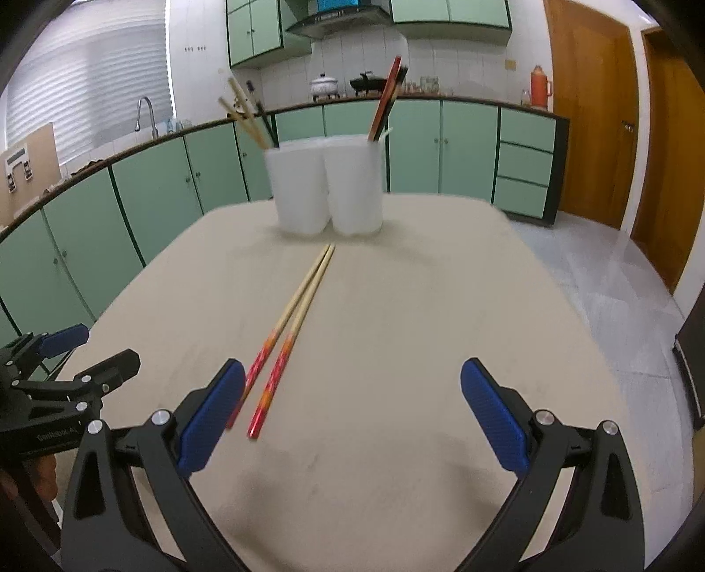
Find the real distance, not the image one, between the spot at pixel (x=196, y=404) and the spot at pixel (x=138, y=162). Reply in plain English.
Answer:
A string stretched from the spot at pixel (x=196, y=404) to the spot at pixel (x=138, y=162) would measure 1554 millimeters.
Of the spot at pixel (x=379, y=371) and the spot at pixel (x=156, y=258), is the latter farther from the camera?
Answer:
yes
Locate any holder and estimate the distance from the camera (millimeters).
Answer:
(x=322, y=190), 326 millimeters
